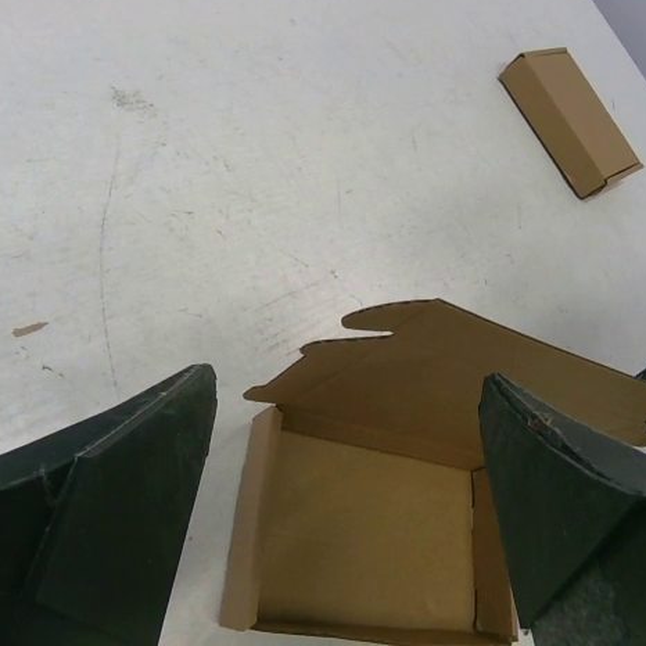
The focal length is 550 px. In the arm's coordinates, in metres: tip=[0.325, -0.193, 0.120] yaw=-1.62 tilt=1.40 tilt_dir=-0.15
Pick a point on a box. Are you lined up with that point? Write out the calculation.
Box: at (546, 83)
Going straight down, the gripper lands at: (226, 460)
Gap right in the picture ≈ 0.215 m
Gap up in the picture ≈ 0.329 m
Picture right, in the arm's axes = (cos(yaw), sin(yaw)) = (cos(-1.62), sin(-1.62)) = (-0.049, -0.999)
Picture up, in the arm's axes = (-sin(yaw), cos(yaw)) = (0.999, -0.049)
Move = gap right * picture right + gap up * picture up = 0.215 * (-0.049, -0.999) + 0.329 * (0.999, -0.049) = (0.318, -0.231) m
Goal = tip + move = (0.325, -0.193) + (0.318, -0.231) = (0.643, -0.424) m
Distance to move = sqrt(0.318^2 + (-0.231)^2) = 0.393 m
Lined up (within 0.02 m)? 0.393 >= 0.02, so no
